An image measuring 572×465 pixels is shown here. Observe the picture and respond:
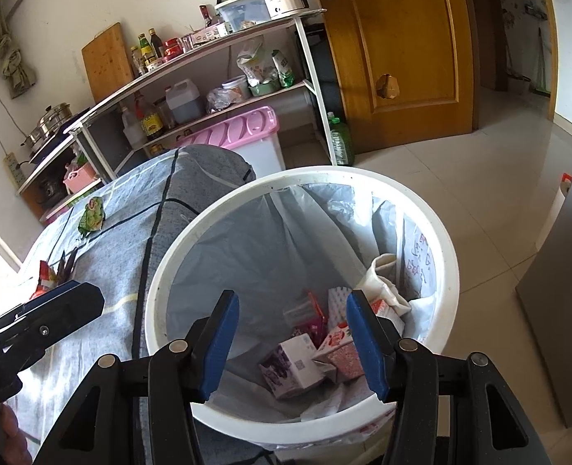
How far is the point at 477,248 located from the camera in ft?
2.18

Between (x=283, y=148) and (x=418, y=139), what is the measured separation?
762 mm

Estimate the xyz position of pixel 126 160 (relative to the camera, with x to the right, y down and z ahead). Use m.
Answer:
(-0.842, -0.382, 1.111)

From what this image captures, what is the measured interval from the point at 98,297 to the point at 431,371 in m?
0.14

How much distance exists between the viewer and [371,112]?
105.8cm

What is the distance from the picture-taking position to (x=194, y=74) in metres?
1.10

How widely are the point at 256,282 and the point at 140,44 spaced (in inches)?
55.35

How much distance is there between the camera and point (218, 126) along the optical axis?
1134 mm

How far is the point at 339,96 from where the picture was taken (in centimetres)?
106.1

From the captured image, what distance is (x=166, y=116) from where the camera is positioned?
3.729 ft

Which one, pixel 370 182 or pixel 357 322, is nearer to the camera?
pixel 357 322

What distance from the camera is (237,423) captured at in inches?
4.18

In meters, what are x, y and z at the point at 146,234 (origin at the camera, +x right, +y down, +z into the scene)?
(-0.163, 0.002, 0.266)

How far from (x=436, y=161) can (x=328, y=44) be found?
2.419 ft

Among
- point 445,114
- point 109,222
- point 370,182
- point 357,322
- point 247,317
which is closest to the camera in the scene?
point 357,322

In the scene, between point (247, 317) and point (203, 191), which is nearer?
point (247, 317)

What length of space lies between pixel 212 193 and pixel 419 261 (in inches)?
13.26

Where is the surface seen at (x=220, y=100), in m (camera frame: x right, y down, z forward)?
(-0.314, -0.629, 1.071)

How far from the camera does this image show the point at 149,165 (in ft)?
1.42

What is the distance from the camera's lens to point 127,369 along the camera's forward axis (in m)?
0.07

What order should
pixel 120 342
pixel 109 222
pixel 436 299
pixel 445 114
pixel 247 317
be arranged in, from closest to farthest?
pixel 436 299 < pixel 120 342 < pixel 247 317 < pixel 109 222 < pixel 445 114

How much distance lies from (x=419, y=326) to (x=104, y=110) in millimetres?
1311

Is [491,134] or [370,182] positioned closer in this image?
[370,182]
